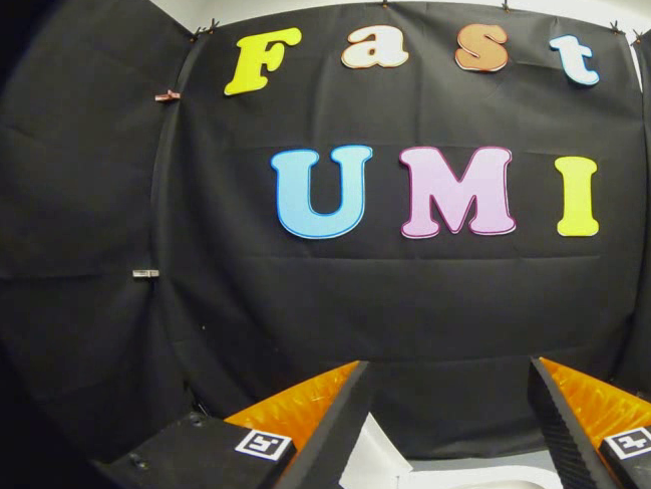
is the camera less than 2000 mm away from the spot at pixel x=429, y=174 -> yes
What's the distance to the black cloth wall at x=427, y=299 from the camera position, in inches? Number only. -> 37.4
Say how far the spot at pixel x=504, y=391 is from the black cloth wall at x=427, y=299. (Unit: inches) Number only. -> 18.9
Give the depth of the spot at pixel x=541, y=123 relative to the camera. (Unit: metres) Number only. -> 0.856
